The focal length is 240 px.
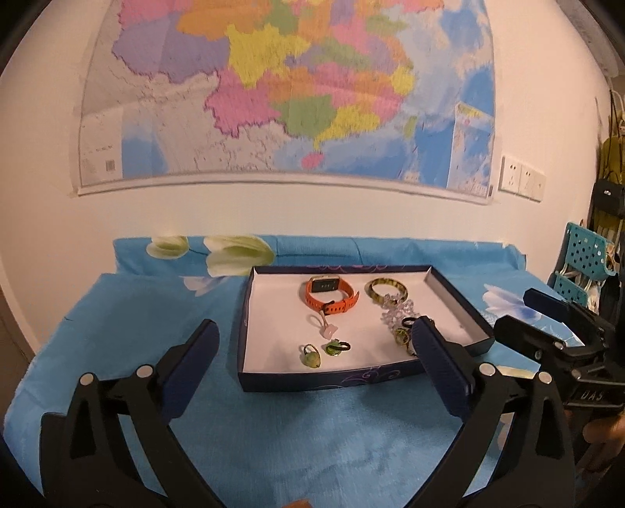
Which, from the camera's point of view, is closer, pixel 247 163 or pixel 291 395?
pixel 291 395

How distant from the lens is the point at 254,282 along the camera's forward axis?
13.20 inches

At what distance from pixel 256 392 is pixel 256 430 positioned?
0.130 feet

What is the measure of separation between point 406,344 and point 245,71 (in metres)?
0.453

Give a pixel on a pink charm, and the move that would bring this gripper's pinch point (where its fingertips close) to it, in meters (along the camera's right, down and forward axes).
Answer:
(327, 331), offset (0.015, 0.055, 0.129)

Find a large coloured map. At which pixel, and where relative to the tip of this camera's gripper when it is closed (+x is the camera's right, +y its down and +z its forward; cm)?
[289,90], offset (-3.9, -29.0, 18.7)

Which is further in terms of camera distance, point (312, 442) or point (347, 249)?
point (347, 249)

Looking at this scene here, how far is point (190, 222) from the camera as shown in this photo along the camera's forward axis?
38.4cm

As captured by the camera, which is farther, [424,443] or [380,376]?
[380,376]

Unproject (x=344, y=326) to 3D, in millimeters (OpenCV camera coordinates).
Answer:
(36, 90, 280)

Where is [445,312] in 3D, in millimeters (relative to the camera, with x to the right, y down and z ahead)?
(193, 90, 310)

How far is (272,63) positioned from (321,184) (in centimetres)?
22.6

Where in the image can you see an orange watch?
[330,295]

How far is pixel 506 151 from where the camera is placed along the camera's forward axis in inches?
15.81

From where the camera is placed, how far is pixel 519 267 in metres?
0.506

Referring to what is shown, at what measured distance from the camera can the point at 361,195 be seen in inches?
16.13

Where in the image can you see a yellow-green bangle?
[388, 291]

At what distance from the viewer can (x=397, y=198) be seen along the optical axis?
42.0 centimetres

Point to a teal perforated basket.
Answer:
(584,260)

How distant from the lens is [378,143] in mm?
373

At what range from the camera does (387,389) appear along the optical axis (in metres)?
0.199

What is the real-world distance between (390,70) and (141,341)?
542 millimetres

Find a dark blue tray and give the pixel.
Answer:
(313, 381)
